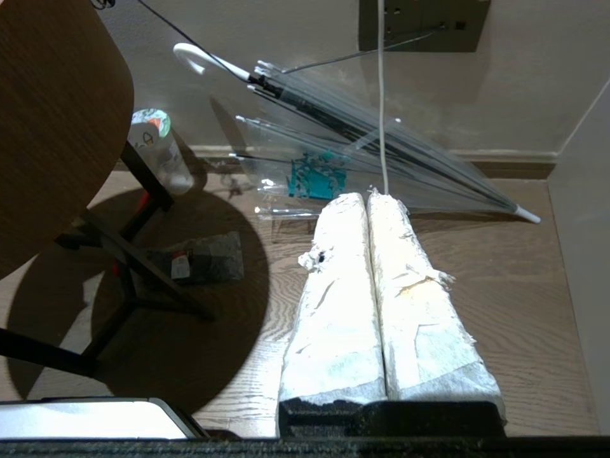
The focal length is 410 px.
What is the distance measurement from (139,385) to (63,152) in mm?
523

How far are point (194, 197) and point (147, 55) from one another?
322 millimetres

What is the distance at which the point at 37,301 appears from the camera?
0.85 m

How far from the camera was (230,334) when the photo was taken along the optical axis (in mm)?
754

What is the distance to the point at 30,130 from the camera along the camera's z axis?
0.31 metres

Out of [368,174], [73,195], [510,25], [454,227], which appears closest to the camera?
[73,195]

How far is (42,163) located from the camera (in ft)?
1.08

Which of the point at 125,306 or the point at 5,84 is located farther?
the point at 125,306

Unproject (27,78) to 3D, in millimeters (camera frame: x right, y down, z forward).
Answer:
(-196, -106, 300)

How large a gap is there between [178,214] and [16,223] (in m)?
0.57

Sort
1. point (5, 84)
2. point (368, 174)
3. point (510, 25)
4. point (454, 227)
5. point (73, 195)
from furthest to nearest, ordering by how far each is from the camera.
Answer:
point (454, 227) > point (368, 174) > point (510, 25) > point (73, 195) > point (5, 84)

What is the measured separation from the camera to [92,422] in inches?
18.69

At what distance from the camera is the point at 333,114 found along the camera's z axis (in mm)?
632

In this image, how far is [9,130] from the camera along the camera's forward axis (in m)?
0.30

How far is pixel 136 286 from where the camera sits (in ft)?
2.63

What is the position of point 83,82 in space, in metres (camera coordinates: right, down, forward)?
(-0.185, -0.123, 0.354)

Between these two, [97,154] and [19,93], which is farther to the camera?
[97,154]

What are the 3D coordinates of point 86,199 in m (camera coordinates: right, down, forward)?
(-0.196, -0.026, 0.379)

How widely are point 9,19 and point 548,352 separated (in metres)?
0.80

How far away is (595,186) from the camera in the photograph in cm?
63.5

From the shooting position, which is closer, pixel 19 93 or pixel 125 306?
pixel 19 93

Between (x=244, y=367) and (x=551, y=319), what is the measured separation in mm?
548

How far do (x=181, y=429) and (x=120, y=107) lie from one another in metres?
0.35
